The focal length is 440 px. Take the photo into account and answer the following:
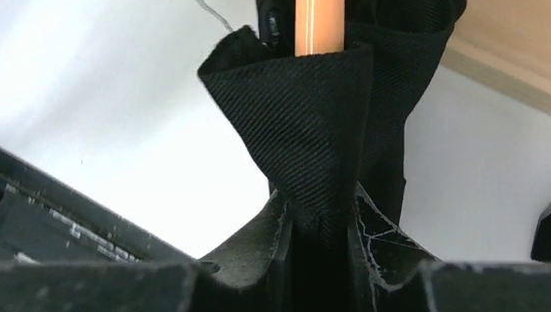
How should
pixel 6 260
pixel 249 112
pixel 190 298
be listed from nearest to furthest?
1. pixel 190 298
2. pixel 249 112
3. pixel 6 260

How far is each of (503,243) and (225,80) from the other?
0.465 metres

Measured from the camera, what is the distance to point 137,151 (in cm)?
56.4

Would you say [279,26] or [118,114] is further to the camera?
[118,114]

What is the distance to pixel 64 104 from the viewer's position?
593 mm

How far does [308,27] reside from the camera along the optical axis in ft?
0.345

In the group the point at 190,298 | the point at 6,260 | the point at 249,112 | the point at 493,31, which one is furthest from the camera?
the point at 6,260

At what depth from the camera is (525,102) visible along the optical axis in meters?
0.472

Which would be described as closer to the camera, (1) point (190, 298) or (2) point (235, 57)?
(1) point (190, 298)

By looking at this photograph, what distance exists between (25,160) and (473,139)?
1.829 feet

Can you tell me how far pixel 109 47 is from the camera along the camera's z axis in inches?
23.33

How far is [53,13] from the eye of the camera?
61.6cm

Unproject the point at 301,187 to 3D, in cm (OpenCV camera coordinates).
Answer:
(0.6, 0.7, 10.4)

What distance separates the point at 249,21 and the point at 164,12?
117 mm

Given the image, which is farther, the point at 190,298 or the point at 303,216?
the point at 303,216

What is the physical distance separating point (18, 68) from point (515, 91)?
63.3 centimetres

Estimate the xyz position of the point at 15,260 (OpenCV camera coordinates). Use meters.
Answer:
(-0.310, 0.124, 0.566)

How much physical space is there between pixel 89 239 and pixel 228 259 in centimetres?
52.8

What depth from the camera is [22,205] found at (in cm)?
58.0

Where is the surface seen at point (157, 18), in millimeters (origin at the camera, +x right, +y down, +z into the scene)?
(-154, -182, 585)

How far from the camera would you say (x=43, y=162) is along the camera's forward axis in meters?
0.587

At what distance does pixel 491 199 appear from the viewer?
0.471 metres

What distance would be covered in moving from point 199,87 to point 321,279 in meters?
0.479
